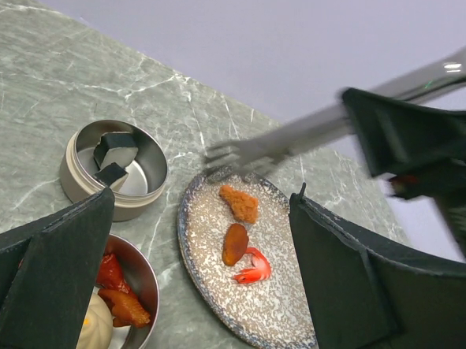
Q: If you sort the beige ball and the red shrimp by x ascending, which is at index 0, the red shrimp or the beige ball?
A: the beige ball
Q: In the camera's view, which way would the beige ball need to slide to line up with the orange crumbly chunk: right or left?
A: right
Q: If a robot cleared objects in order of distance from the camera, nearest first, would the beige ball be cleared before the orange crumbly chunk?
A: yes
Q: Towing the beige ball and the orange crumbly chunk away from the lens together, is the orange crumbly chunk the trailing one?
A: no
